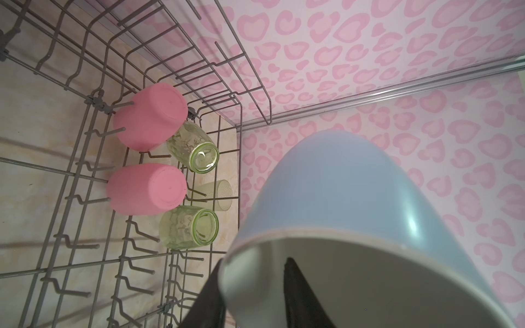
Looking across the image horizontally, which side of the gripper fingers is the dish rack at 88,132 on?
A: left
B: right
A: left
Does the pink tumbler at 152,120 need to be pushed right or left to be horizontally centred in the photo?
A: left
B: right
B: right
